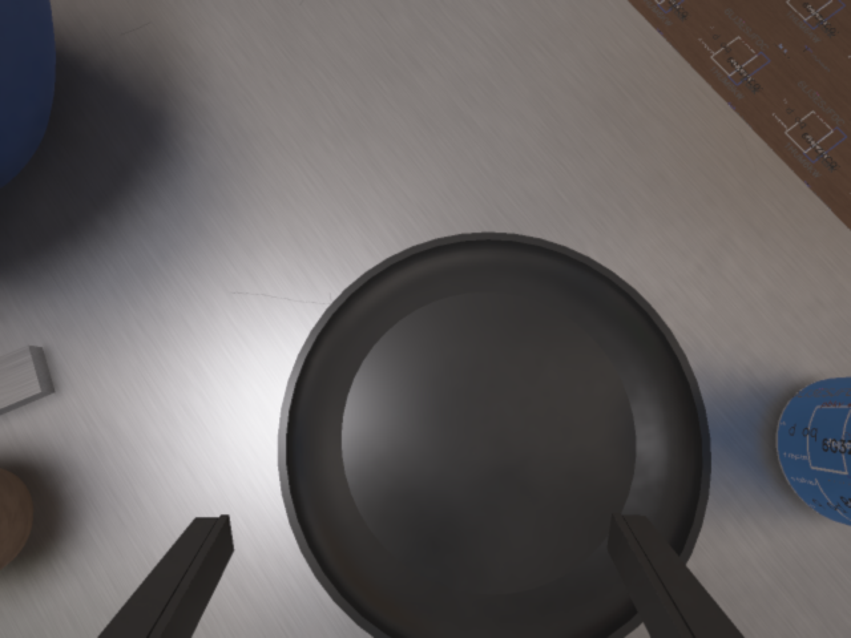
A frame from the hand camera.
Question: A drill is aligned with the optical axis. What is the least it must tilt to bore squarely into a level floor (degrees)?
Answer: 10°.

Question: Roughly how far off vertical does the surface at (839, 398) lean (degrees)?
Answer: 0°.

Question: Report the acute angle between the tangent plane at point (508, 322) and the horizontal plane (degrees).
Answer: 0°.

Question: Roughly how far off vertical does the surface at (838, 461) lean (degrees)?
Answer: 0°.

